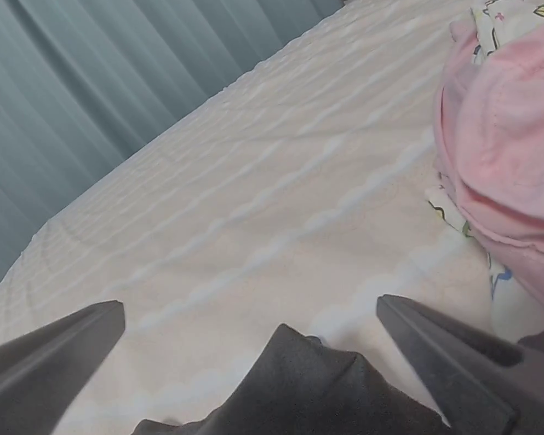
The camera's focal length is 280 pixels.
The range from the camera to point x=262, y=7 is 99.1 centimeters.
From the viewpoint of this photo, point x=31, y=61 is 87.3 centimeters away.
In camera coordinates, point x=326, y=60 has a depth of 46.8 centimeters.
The scene depth at point x=150, y=195 is 47.5 centimeters.
The range from the camera to point x=486, y=122 is 8.6 centimeters.
The estimated distance from point x=202, y=340 to point x=150, y=195 is 35.3 centimeters.
